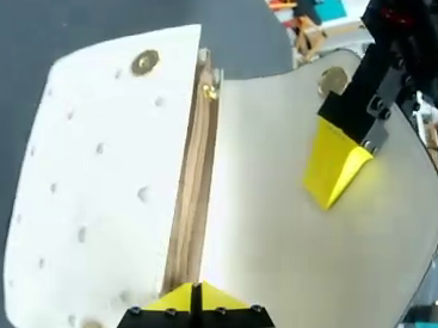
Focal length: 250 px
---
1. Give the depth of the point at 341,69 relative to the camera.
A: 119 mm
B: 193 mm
A
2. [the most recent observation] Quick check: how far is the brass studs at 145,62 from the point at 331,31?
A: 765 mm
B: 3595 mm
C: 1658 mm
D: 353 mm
B
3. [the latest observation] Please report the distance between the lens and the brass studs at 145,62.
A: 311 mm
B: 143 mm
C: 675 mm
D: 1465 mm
B
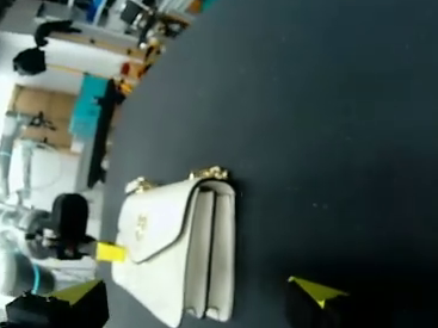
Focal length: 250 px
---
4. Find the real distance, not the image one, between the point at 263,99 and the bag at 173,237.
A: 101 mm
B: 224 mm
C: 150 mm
C
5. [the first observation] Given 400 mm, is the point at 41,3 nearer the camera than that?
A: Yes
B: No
A
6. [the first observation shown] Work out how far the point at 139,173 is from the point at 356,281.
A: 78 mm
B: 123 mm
B
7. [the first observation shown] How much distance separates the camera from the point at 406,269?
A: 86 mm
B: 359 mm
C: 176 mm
A
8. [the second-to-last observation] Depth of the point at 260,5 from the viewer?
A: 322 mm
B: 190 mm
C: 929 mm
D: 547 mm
D
